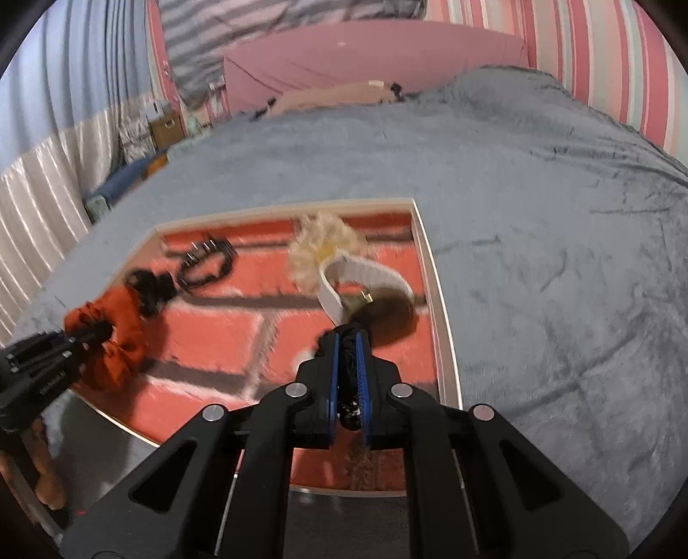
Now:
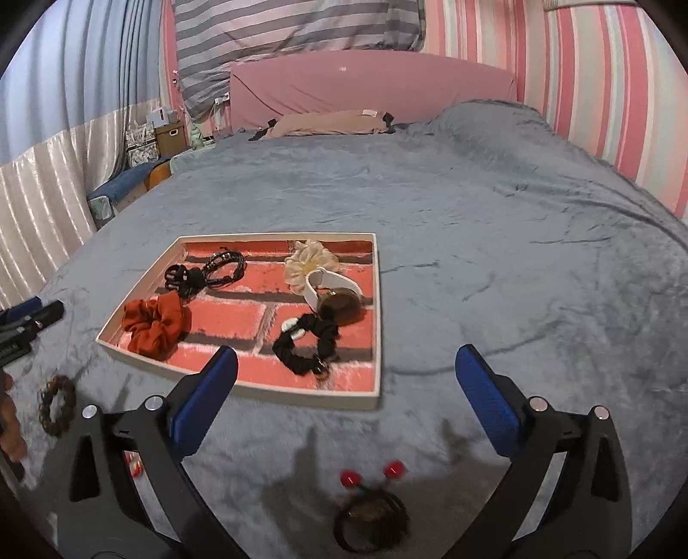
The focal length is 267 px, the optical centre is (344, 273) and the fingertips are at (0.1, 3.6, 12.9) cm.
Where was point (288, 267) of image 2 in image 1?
[294, 255]
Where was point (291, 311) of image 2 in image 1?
[300, 324]
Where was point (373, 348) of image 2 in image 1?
[438, 381]
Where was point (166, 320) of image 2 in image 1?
[127, 344]
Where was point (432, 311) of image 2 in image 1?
[507, 309]
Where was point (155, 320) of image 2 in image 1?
[108, 341]
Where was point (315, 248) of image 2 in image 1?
[331, 225]
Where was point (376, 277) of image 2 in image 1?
[425, 262]
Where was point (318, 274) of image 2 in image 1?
[340, 264]
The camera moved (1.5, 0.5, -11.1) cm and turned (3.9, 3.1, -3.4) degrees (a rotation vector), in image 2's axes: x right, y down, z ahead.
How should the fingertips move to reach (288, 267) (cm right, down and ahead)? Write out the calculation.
Match in image 1: (294, 255)
Lens distortion: small
Corrected for the turn = (294, 255) rotated by (-3.9, -3.1, 3.4) degrees = (280, 270)
Shift in x = 280 - 288 = -8 px, too small to triangulate
Depth by eye: about 32.4 cm
Right of the camera = (x - centre x) * depth / focal length = (288 - 344) * 32.4 / 267 = -6.8 cm
Down from the camera = (y - centre y) * depth / focal length = (267 - 273) * 32.4 / 267 = -0.7 cm
Offset = (right, down, depth) - fingertips = (-6.8, -0.7, 32.4) - (0.1, 3.6, 12.9) = (-6.9, -4.3, 19.5) cm
Between the fingers? no
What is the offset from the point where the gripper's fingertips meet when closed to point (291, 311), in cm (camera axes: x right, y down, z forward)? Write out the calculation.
Match in image 1: (300, 324)
Lens distortion: small
Corrected for the turn = (300, 324) rotated by (-3.9, -3.1, 3.4) degrees = (281, 341)
Shift in y = 341 - 311 = 30 px
Pixels from centre = 341 - 273 = 68 px
Depth = (focal length * move down - pixels from centre * move ahead) / shift = (267 * 0.5 - 68 * (-11.1)) / 30 = (133.5 - (-754.8)) / 30 = 888.3 / 30 = 29.6 cm
Right of the camera: about -6.0 cm
Down from the camera: about 4.3 cm
Offset = (right, down, depth) - fingertips = (-6.0, 4.3, 29.6) - (0.1, 3.6, 12.9) = (-6.1, 0.7, 16.7) cm
Between the fingers? no
